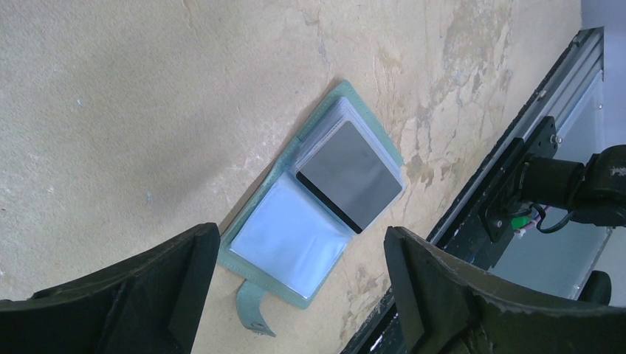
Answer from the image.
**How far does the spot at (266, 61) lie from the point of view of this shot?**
8.1 inches

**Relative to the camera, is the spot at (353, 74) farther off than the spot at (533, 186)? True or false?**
false

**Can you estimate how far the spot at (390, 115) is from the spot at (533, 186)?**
10.5 inches

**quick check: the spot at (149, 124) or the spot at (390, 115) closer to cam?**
the spot at (149, 124)

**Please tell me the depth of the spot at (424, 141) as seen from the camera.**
12.5 inches

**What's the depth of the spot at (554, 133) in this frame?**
18.6 inches

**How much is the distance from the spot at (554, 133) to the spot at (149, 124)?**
21.2 inches

